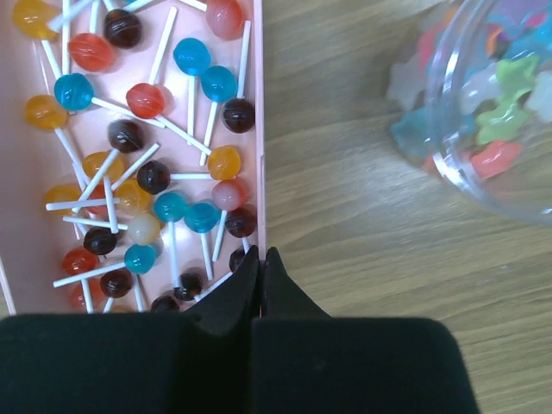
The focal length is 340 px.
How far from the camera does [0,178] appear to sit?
130 millimetres

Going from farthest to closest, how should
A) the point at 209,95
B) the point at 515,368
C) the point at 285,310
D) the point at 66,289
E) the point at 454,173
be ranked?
the point at 515,368
the point at 66,289
the point at 209,95
the point at 454,173
the point at 285,310

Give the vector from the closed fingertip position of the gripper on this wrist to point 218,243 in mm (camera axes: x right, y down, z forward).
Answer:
(-22, -3, 12)

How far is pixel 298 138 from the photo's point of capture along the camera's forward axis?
0.508ft

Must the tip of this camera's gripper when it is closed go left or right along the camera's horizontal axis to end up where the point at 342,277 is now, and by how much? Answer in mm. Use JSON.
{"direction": "right", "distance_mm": 40}

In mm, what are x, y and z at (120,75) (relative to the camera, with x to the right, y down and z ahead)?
(-65, -56, 137)

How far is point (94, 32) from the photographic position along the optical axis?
131mm

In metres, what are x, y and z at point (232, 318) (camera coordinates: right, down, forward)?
(-0.010, 0.023, 0.073)

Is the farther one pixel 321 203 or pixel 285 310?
pixel 321 203

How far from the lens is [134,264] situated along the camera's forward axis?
15.6 cm

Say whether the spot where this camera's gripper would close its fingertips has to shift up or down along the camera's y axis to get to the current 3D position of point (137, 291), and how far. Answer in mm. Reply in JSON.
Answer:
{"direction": "down", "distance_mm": 21}

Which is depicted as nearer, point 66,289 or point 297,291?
point 297,291

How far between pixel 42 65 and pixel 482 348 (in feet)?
0.869

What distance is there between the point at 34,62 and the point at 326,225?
5.70 inches

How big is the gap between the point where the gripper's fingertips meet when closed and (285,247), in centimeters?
2.5

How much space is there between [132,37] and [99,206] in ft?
0.241

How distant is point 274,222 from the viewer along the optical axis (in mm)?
167

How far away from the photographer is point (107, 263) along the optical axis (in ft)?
0.530

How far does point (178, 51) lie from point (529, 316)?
226 mm

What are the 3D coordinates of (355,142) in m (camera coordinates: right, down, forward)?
(0.036, -0.032, 0.156)

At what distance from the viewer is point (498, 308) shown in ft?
0.614

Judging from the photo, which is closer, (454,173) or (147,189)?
(454,173)

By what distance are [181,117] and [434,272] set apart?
0.487 ft

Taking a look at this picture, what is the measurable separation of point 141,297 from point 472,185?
0.154 meters

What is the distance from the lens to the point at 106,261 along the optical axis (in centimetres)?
16.1

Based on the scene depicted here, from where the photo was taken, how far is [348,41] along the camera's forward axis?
5.61 inches

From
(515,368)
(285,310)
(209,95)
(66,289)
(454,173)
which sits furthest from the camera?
(515,368)
